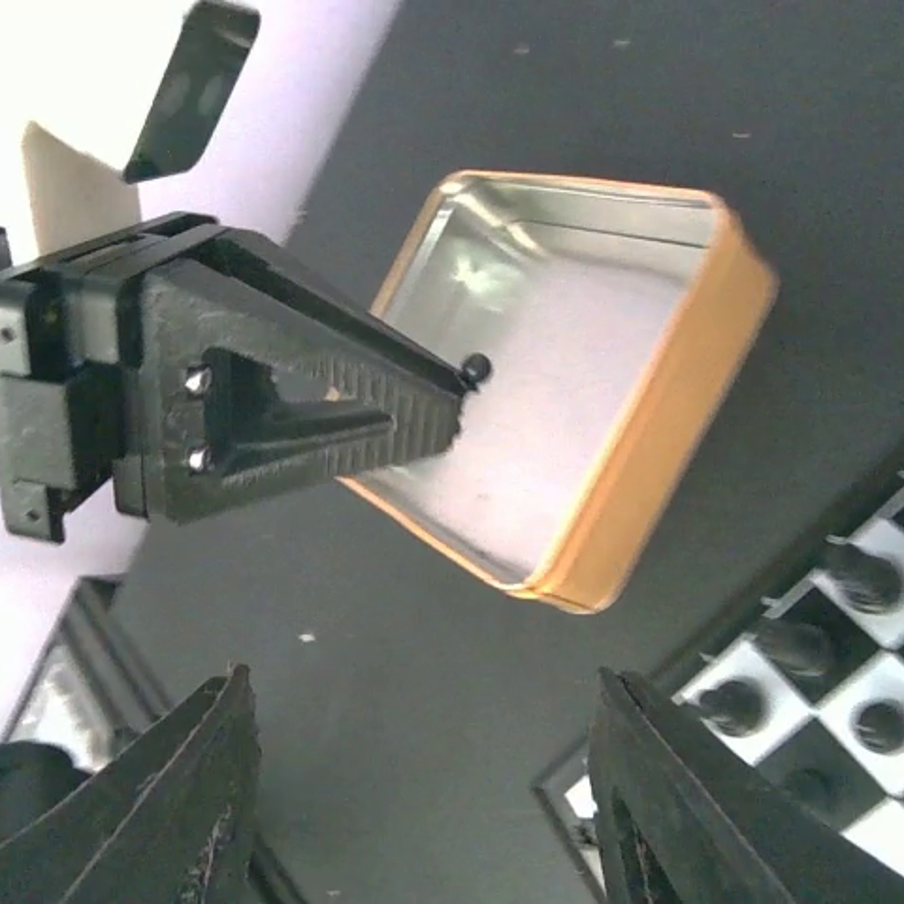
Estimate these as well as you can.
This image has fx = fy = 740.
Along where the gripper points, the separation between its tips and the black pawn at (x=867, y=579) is 5 in.
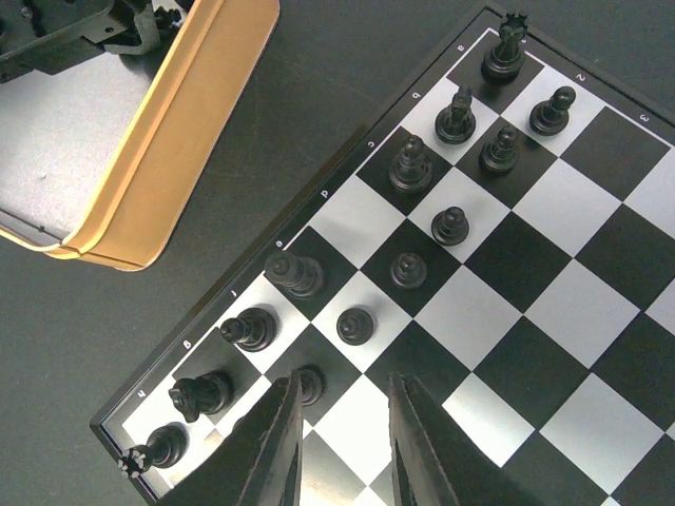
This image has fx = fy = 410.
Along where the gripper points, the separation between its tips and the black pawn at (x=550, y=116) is 4 in.
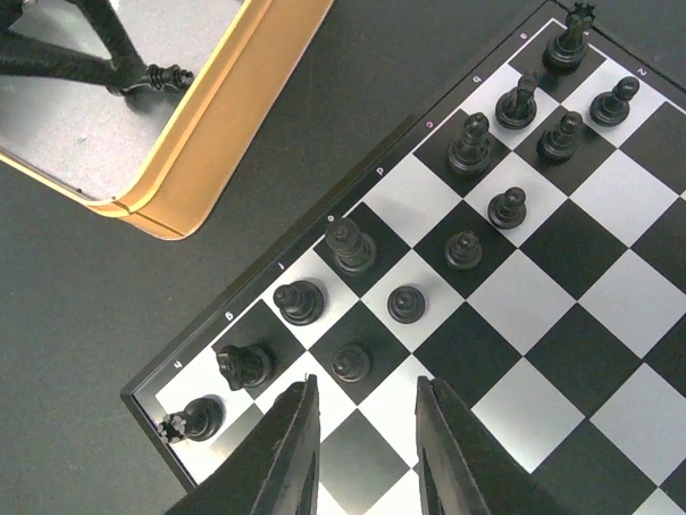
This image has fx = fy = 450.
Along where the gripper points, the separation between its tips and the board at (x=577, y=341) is 3 in.
